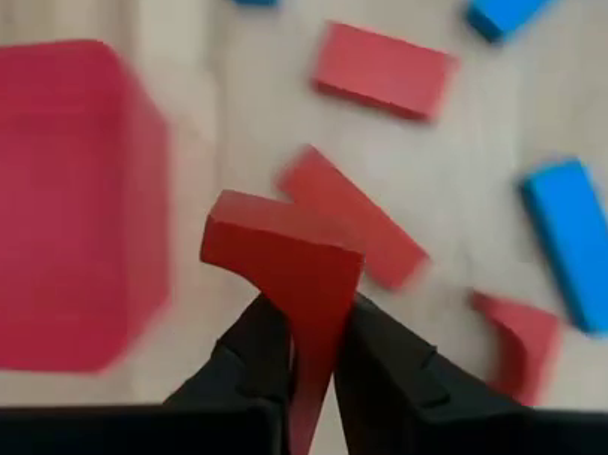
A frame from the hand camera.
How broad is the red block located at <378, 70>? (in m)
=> That'd be about 0.031 meters.
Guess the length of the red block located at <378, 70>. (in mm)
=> Estimated 57 millimeters.
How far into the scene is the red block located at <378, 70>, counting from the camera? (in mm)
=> Close to 219 millimeters.
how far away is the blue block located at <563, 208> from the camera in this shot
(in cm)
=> Around 20.8 centimeters.
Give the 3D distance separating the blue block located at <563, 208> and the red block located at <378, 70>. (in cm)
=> It comes to 10.1 centimeters.
